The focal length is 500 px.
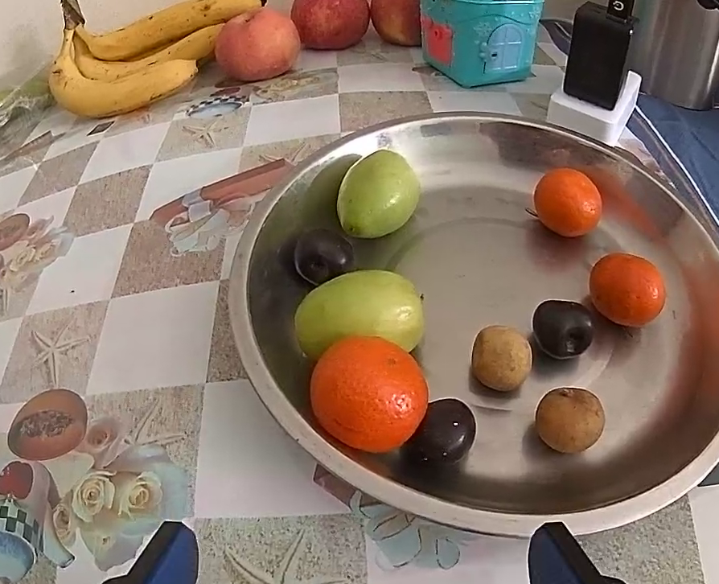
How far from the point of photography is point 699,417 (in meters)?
0.157

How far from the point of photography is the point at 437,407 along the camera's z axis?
16.8 cm

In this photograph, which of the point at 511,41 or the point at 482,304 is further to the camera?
the point at 511,41

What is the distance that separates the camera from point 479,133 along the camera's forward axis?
270mm

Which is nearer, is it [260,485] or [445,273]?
[260,485]

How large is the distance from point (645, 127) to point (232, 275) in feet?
1.068

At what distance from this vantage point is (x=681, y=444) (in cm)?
15.0

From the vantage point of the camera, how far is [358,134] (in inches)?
10.34

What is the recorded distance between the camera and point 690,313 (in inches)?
7.81

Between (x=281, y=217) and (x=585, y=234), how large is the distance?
0.158 metres

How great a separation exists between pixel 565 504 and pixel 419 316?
0.284 feet

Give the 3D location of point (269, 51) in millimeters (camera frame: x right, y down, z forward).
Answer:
(-72, -200, 367)

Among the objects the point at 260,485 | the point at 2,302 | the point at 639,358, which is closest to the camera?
the point at 260,485

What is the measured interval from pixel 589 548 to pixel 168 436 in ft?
0.570

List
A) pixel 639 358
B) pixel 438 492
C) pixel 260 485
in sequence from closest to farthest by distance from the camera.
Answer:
pixel 438 492, pixel 260 485, pixel 639 358

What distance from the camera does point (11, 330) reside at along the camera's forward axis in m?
0.243

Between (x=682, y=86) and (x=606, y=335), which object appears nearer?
(x=606, y=335)

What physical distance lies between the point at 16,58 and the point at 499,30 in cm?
54.0

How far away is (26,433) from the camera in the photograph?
195 mm

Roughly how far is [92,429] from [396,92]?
30.6cm

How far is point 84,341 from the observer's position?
229 mm

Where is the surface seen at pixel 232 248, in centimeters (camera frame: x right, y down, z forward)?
(-6.8, -2.5, 25.9)

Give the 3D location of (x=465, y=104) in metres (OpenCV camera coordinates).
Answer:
(0.076, -0.141, 0.342)
